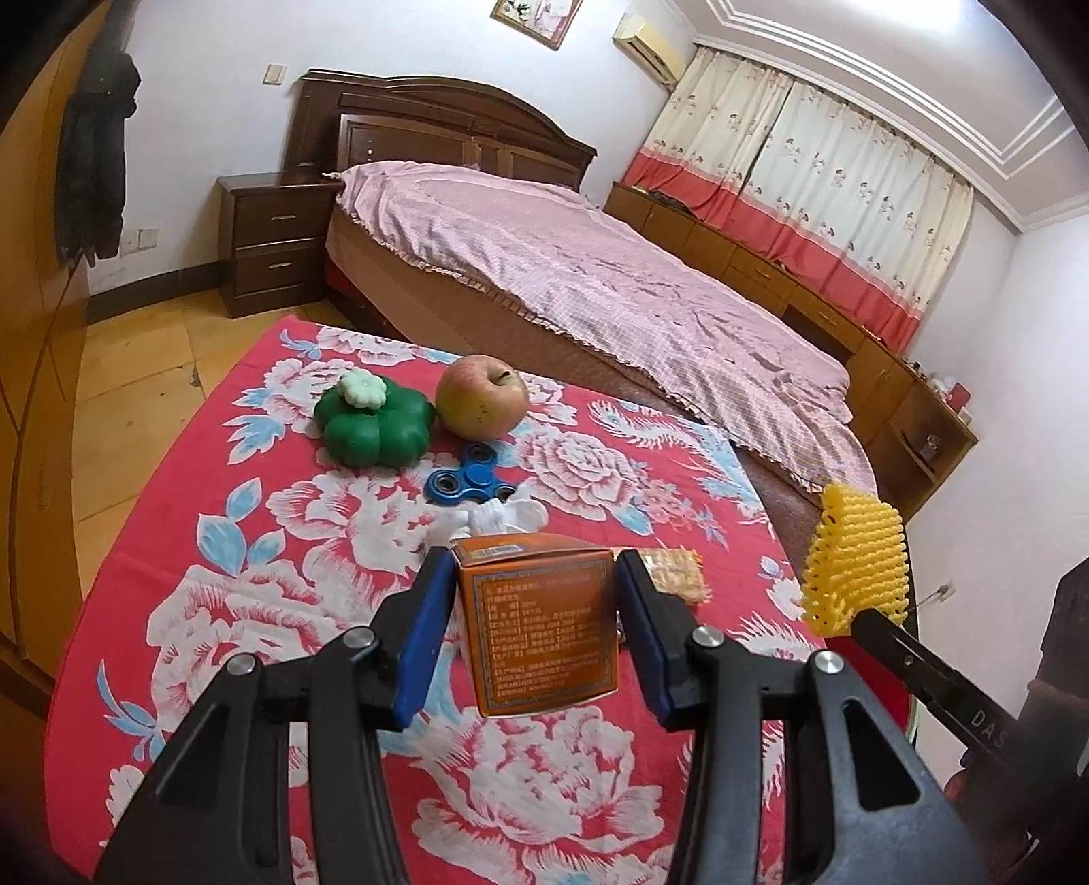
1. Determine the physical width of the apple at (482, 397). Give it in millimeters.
69 mm
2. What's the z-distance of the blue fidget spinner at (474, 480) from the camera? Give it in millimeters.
298 mm
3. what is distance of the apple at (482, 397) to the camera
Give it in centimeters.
30.6 cm
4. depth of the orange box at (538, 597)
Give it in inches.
4.1 in
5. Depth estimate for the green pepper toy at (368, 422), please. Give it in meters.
0.279 m
